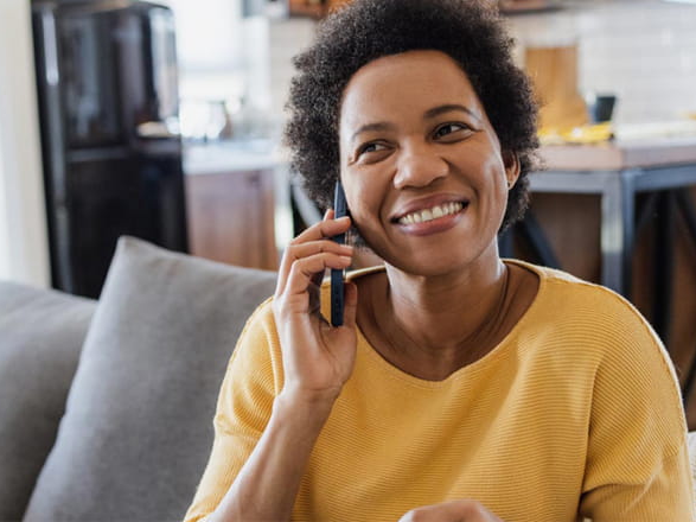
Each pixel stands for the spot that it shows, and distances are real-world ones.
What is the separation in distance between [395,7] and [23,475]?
43.9 inches

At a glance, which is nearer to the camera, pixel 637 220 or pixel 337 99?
pixel 337 99

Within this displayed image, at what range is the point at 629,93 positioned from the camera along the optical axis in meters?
5.90

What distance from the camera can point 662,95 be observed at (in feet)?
19.3

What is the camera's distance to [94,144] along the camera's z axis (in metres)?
4.03

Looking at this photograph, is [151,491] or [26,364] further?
[26,364]

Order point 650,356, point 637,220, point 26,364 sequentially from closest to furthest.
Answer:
point 650,356 → point 26,364 → point 637,220

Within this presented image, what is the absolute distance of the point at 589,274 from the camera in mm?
2906

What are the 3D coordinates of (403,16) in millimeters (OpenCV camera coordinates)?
(68, -299, 1209)

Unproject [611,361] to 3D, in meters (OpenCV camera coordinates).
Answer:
(0.29, 0.11, 1.10)

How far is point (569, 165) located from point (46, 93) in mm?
2231

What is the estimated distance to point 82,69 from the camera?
3928 mm

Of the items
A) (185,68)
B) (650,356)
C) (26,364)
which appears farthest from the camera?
(185,68)

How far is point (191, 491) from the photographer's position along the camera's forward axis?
1.54 metres

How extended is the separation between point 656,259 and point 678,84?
10.4ft

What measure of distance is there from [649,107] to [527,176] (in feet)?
15.8

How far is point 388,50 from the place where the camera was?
120cm

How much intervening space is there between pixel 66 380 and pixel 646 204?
5.65 feet

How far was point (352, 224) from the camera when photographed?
50.1 inches

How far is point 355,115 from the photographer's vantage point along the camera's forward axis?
121 cm

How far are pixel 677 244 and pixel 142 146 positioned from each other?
7.49 feet

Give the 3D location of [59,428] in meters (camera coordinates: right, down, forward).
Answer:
(-0.51, 0.30, 1.76)

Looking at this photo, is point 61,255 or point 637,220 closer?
point 637,220
